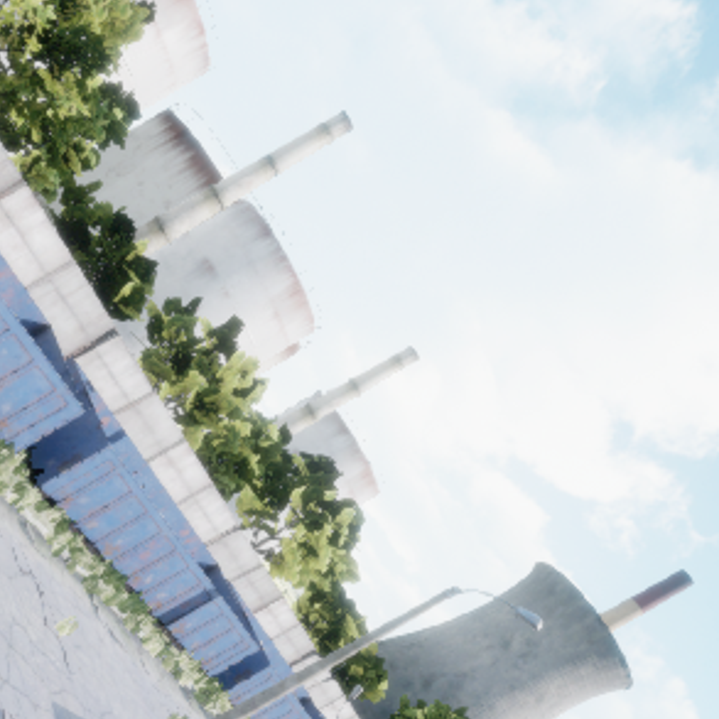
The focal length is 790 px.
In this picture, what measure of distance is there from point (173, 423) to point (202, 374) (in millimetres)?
6202

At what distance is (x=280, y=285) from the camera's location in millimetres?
65255

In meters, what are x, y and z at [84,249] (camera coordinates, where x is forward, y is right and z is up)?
(26.61, -9.63, 3.80)

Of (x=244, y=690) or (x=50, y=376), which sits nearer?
(x=50, y=376)

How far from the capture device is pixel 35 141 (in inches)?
1123

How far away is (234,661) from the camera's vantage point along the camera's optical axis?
1047 inches

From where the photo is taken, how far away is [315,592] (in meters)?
43.4

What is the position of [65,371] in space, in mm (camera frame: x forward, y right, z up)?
(19395, -7665, -308)

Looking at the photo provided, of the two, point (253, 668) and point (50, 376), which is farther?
point (253, 668)

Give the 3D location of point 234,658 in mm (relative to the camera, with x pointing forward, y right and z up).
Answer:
(26518, -4466, -10665)

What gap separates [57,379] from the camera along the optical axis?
56.9 feet

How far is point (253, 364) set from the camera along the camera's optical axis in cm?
3247

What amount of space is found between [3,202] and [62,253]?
7.70ft

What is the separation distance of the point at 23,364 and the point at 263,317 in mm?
48840

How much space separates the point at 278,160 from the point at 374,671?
37.5m

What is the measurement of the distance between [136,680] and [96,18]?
18328 millimetres

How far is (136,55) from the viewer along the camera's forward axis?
5024 cm

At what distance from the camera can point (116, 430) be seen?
2421cm

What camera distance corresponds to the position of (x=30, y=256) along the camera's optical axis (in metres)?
22.7

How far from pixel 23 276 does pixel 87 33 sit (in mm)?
7425
